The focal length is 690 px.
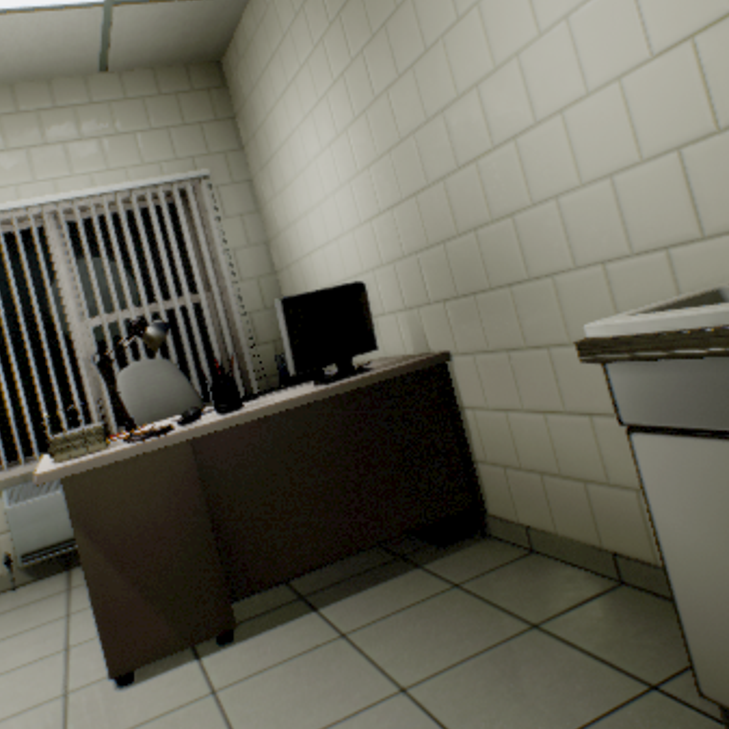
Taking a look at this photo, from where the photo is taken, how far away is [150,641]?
2719 mm

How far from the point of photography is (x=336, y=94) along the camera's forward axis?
11.5ft

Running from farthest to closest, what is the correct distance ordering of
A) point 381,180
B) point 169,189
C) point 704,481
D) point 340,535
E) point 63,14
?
point 169,189, point 63,14, point 381,180, point 340,535, point 704,481

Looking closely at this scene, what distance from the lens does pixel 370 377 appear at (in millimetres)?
3052

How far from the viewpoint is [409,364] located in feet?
10.3

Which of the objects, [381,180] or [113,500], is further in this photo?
[381,180]

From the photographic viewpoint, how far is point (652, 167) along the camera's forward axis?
76.5 inches

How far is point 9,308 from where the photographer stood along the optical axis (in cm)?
463

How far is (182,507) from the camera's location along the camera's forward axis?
2776 millimetres

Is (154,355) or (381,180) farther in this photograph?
(154,355)

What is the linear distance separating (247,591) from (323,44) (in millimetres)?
2687

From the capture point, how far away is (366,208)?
140 inches

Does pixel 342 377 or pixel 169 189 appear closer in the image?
pixel 342 377

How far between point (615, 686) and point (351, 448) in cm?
142

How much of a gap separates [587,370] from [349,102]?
187cm

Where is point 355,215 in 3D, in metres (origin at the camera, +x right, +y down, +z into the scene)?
(-0.06, -0.83, 3.70)

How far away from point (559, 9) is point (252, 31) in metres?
2.88

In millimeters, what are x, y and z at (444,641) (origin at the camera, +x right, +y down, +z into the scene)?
(258, 916, 2461)

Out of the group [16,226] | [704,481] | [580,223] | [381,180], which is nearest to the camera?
[704,481]

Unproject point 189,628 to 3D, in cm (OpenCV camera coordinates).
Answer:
(-70, 101, 278)

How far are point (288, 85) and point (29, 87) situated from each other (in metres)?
1.96

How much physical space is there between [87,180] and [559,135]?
3.62m

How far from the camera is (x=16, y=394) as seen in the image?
463 cm
